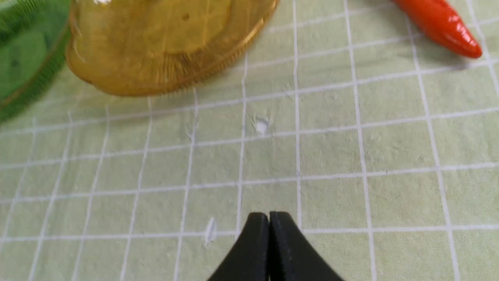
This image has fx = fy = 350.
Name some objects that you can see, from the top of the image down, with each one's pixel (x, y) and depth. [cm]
red chili pepper: [437, 19]; 26.7 cm
green bowl: [34, 34]; 47.2 cm
amber glass bowl: [119, 47]; 39.5 cm

